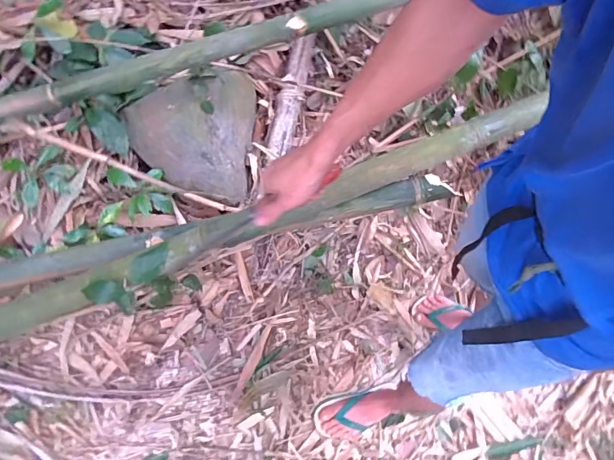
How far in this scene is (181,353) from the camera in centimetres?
112.1

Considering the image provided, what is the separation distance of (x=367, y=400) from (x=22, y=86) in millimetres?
1233

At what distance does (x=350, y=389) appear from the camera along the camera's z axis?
120.4 cm

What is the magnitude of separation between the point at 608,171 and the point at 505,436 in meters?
1.13

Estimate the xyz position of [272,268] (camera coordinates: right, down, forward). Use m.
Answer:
(-0.089, 0.104, 1.161)

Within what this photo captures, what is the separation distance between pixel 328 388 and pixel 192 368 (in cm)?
36.6

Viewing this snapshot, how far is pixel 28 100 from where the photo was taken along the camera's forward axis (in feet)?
2.85

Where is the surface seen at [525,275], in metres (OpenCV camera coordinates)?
(0.253, 0.053, 0.475)

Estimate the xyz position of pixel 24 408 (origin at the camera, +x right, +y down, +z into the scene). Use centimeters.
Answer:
(-65.5, 41.8, 105.7)

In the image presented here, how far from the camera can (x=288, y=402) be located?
1.15 metres

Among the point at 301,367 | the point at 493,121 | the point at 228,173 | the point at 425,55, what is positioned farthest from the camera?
the point at 301,367

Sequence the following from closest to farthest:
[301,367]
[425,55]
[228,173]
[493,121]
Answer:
[425,55] < [493,121] < [228,173] < [301,367]

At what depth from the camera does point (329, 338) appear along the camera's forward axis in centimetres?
119.7

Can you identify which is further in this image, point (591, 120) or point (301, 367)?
point (301, 367)

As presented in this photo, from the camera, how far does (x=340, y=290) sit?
3.982ft

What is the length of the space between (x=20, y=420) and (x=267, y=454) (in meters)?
0.58

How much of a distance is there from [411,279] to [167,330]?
2.295ft

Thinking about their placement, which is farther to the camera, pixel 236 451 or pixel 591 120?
pixel 236 451

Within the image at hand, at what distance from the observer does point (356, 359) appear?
3.989 feet

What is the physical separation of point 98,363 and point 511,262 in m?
1.00

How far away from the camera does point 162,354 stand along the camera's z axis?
1.12 metres

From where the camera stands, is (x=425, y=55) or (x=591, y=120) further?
(x=425, y=55)

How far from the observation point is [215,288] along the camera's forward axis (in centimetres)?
113.5
